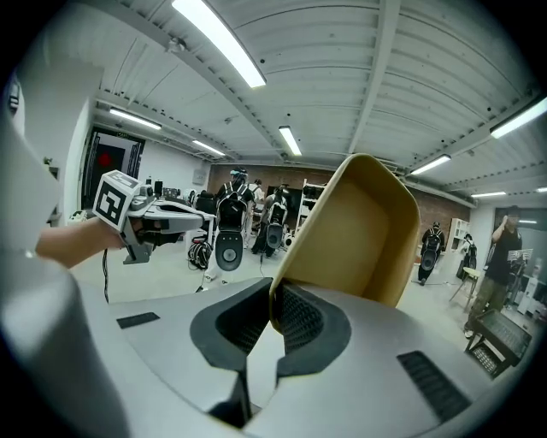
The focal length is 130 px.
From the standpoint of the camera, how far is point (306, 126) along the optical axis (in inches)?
99.30

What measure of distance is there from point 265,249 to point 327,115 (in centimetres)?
312.5

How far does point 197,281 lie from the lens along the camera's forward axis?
1.616 metres

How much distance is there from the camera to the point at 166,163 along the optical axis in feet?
13.500

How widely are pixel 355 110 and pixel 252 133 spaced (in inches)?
104.21

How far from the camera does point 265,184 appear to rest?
194.06 inches

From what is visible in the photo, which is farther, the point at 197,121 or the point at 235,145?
the point at 235,145

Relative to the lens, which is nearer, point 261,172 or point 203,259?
point 203,259

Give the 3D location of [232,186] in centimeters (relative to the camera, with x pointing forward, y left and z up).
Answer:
(145.9, 48.7, 33.6)

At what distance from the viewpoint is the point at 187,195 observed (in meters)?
3.628

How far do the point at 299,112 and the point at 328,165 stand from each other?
8.217ft

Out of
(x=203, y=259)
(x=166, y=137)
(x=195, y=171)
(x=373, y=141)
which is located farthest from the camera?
(x=195, y=171)

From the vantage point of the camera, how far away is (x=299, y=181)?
4516mm

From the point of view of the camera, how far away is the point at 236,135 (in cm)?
349.2

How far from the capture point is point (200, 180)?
18.066 ft

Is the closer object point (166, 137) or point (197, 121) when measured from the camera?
point (197, 121)

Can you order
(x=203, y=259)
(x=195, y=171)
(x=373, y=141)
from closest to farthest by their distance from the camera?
1. (x=203, y=259)
2. (x=373, y=141)
3. (x=195, y=171)

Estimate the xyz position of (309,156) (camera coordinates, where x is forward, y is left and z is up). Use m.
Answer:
(4.225, -1.230, 2.050)

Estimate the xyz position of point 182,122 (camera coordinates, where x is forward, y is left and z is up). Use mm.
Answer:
(2708, 2575, 2599)

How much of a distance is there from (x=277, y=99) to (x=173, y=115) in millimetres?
2708

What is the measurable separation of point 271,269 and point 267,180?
3.476m

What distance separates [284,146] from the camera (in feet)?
12.682

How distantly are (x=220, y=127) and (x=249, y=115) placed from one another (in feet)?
4.006
